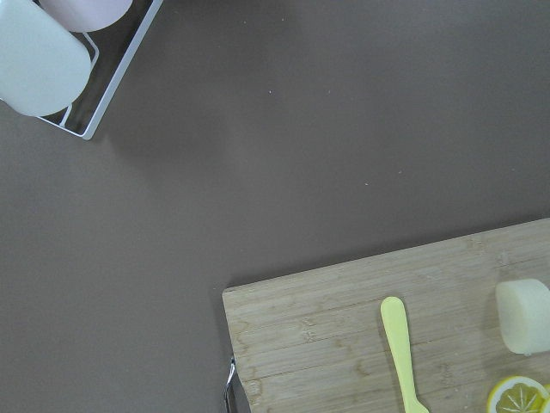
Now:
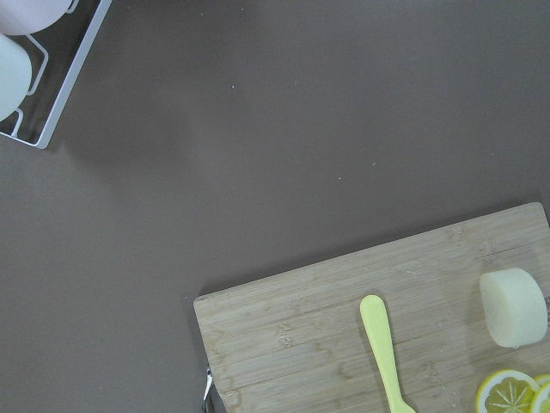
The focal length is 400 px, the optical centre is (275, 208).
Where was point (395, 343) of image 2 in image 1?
[412, 344]
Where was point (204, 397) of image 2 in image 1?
[226, 385]
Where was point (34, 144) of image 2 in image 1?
[80, 134]
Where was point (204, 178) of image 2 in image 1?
[238, 176]
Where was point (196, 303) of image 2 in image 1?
[224, 294]
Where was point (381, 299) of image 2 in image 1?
[401, 301]
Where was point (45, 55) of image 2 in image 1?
[96, 52]
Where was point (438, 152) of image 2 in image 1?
[462, 165]
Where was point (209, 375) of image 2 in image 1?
[232, 364]
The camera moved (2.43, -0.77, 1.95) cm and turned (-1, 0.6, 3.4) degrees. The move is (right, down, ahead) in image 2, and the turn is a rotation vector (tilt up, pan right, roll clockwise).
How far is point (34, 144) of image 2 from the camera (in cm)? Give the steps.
In image 1: (80, 134)
Lens distortion: small
With the camera's turn undone = (80, 134) rotated by (1, -0.6, -3.4) degrees = (70, 138)
Disparity in x = 70 - 34 = 36 px
Pixels from centre = 70 - 275 = -205 px
Depth = (focal length * move right - pixels from centre * move ahead) / disparity = (400 * 2.43 - (-205) * 1.95) / 36 = (972 - (-399.75)) / 36 = 1371.75 / 36 = 38.1 cm
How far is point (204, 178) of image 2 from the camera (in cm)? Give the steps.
In image 1: (238, 176)
Lens distortion: small
With the camera's turn undone = (238, 176) rotated by (1, -0.6, -3.4) degrees = (232, 171)
Disparity in x = 232 - 204 = 28 px
Pixels from centre = 232 - 275 = -43 px
Depth = (focal length * move right - pixels from centre * move ahead) / disparity = (400 * 2.43 - (-43) * 1.95) / 28 = (972 - (-83.85)) / 28 = 1055.85 / 28 = 37.7 cm
